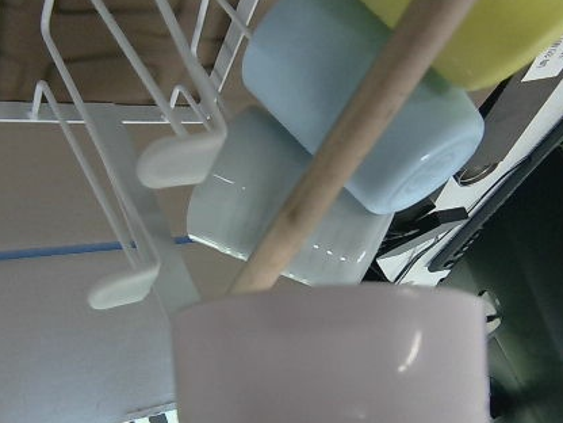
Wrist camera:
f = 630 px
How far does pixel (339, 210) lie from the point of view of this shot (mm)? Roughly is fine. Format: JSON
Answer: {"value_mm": 270}
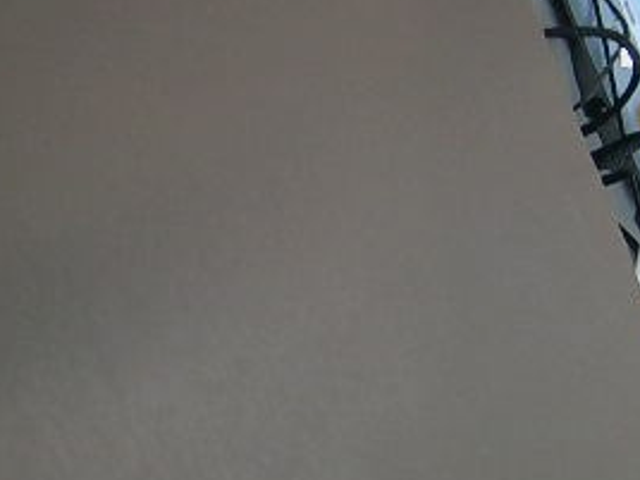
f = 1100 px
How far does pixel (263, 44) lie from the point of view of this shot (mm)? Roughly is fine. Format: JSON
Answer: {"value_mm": 428}
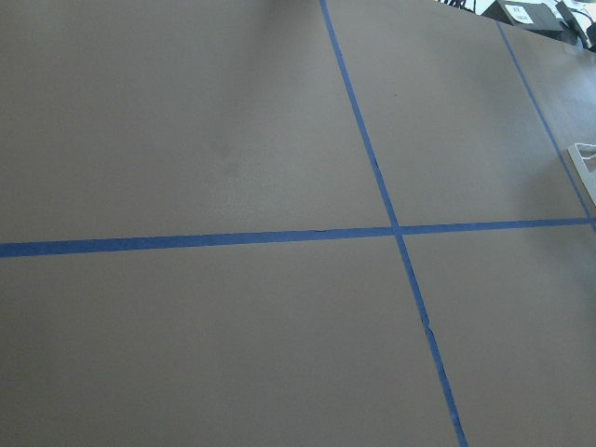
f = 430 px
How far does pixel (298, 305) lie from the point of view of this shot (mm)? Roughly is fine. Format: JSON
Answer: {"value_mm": 370}
